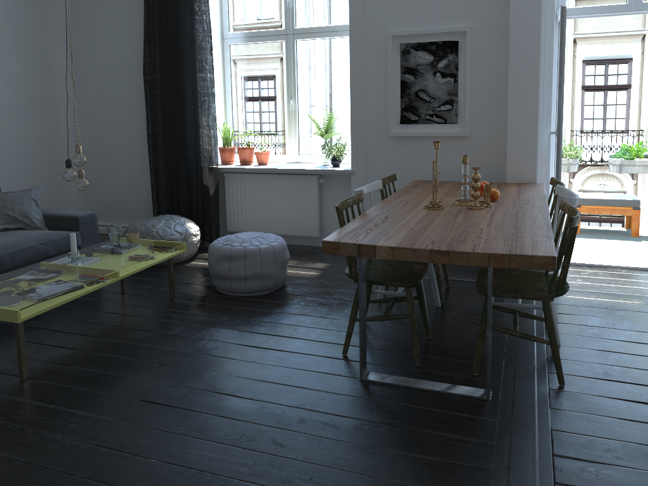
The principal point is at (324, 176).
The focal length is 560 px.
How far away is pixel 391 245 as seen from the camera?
2512mm

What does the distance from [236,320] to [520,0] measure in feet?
10.2

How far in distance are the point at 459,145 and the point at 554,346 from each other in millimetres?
2319

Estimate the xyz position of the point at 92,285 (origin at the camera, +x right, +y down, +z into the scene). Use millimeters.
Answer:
(-1318, 616, 3166)

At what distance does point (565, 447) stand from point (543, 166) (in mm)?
2691

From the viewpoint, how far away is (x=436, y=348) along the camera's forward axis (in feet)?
10.1

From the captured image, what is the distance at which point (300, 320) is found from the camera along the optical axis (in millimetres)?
3524

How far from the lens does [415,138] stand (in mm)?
4827

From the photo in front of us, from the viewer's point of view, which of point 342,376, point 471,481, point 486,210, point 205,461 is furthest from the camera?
point 486,210

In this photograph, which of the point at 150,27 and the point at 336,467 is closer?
the point at 336,467

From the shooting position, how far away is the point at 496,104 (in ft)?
15.0

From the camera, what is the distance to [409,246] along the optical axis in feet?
8.15

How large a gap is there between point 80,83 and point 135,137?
2.92 ft

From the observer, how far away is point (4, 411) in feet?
8.27

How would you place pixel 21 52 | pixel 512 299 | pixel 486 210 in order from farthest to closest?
pixel 21 52
pixel 512 299
pixel 486 210

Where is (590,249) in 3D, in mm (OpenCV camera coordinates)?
(2357, 640, 4924)

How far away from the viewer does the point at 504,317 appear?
138 inches

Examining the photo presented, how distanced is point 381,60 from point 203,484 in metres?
3.67

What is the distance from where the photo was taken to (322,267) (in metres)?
4.68

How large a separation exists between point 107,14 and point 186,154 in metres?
1.73

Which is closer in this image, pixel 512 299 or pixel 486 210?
pixel 486 210

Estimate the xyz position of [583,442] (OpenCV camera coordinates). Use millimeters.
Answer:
(1028, 1050, 2205)

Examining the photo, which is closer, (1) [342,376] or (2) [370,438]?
(2) [370,438]
